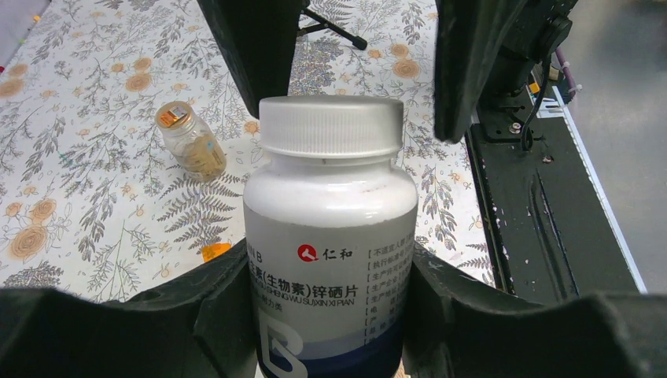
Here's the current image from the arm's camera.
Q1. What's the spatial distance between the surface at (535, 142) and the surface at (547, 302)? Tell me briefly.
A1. approx 19.6cm

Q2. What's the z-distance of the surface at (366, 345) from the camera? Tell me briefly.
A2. 9.2cm or so.

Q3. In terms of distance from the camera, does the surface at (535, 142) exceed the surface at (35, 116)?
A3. nope

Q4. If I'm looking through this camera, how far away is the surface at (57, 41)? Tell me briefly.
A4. The surface at (57, 41) sits about 57.1cm away.

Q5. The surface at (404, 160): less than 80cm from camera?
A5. yep

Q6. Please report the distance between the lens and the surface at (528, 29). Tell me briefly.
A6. Looks like 35.2cm.

